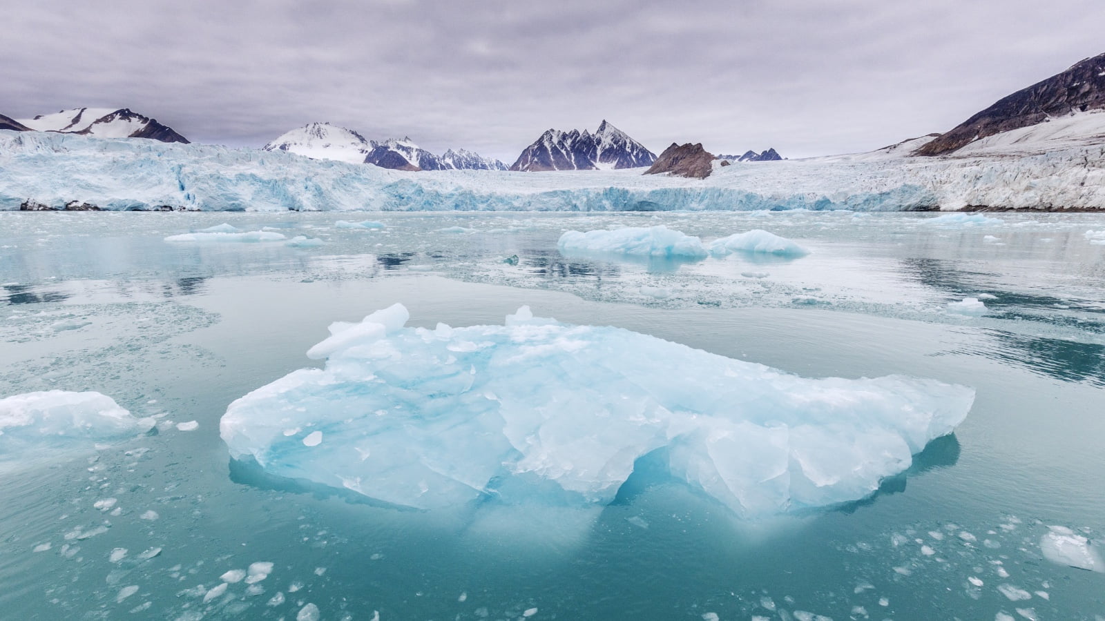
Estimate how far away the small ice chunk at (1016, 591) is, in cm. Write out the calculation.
Edges: (997, 587), (1029, 599)
Physical size ≈ 12.8 cm
Size in the image = sqrt((1029 - 997)^2 + (599 - 587)^2) = 34 px
Focal length ≈ 500 px
Depth = focal length * physical size / size in the image = 500 * 12.8 / 34 = 188.2 cm
